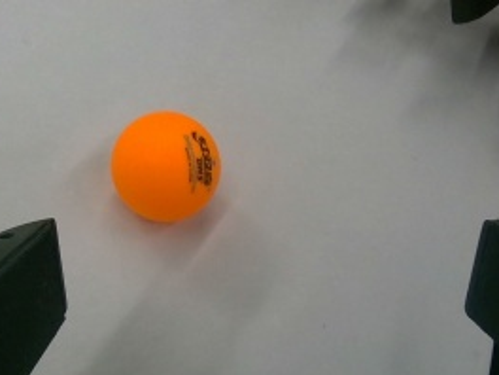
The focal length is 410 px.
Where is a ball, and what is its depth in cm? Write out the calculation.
Location: (165, 165)
Edges: (126, 126), (205, 205)
Size in pixels = √((205 − 126)² + (205 − 126)²) = 112 px
True size ≈ 3.9 cm
Depth = focal length × true size ÷ size in pixels = 410 × 3.9 ÷ 112 = 14.3 cm
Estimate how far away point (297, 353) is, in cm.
15.1
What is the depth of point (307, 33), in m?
0.249
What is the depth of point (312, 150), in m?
0.202
